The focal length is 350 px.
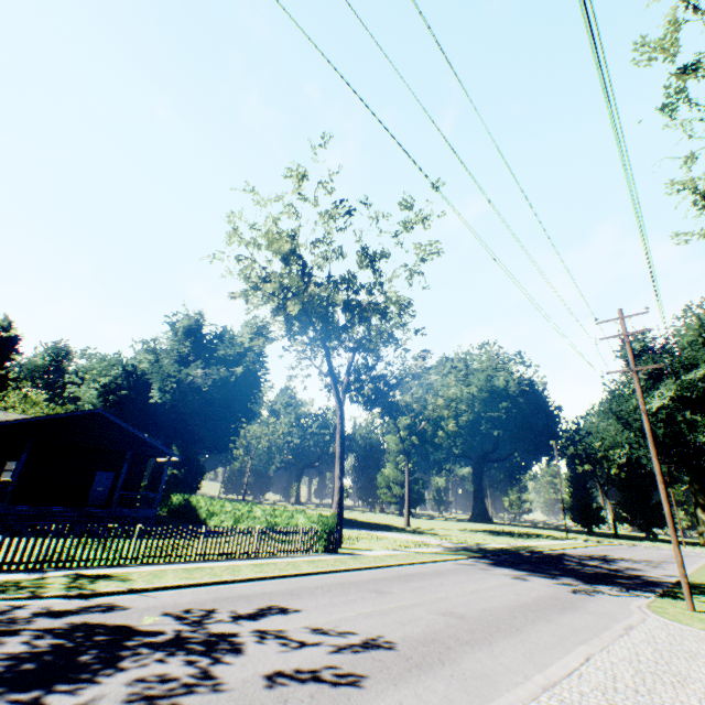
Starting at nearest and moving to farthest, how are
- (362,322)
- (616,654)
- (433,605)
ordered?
1. (616,654)
2. (433,605)
3. (362,322)

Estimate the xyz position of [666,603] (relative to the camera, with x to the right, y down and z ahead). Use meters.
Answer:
(11.71, 9.33, 13.12)

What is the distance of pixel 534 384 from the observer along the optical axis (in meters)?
71.7

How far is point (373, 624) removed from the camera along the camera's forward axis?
28.4ft

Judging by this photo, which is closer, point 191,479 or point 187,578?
point 187,578

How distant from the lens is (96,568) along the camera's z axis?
11312 millimetres

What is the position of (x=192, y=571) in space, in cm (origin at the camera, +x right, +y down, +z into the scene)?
(-547, 746, 1203)

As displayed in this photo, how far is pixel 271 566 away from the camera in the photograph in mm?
13766

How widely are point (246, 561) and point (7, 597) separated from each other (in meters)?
7.79

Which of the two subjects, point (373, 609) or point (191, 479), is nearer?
point (373, 609)

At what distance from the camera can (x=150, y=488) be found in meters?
40.8

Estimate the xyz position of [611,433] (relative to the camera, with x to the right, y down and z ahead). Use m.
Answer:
(43.47, 13.57, 59.06)

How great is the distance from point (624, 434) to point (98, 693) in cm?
7242

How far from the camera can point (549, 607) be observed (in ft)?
37.7

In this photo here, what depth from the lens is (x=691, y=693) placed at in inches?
248

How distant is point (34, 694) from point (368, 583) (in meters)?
10.1

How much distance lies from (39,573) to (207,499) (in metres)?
20.3

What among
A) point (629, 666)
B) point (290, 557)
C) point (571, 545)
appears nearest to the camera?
point (629, 666)

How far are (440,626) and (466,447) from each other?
6753cm

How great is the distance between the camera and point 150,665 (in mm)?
5848

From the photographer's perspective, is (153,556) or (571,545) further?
(571,545)

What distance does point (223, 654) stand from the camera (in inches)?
253

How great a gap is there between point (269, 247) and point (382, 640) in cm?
2242
